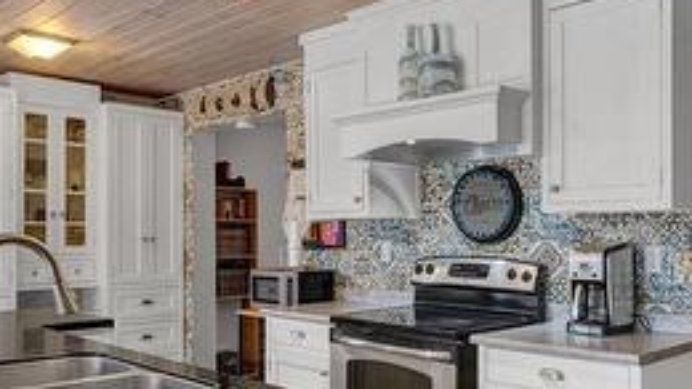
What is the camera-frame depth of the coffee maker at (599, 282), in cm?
271.3
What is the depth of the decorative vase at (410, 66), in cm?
310.4
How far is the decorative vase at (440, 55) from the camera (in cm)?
300.0
